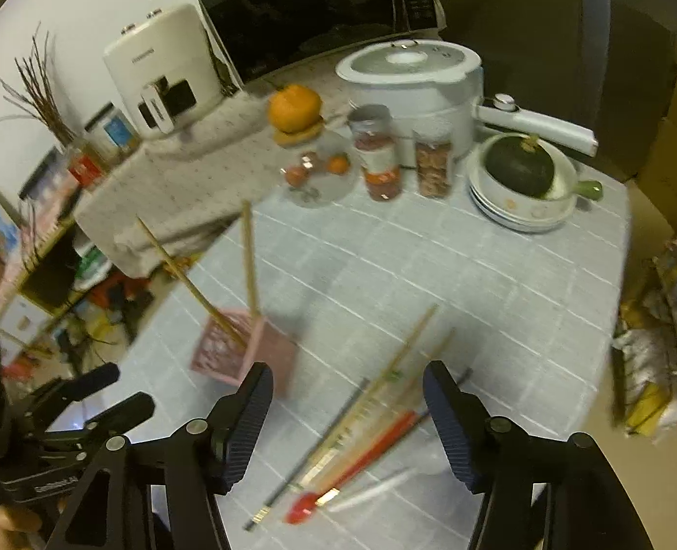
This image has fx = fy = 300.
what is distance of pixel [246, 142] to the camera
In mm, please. 636 mm.
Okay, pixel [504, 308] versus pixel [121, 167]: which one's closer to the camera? Pixel [504, 308].
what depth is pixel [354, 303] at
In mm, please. 384 mm.
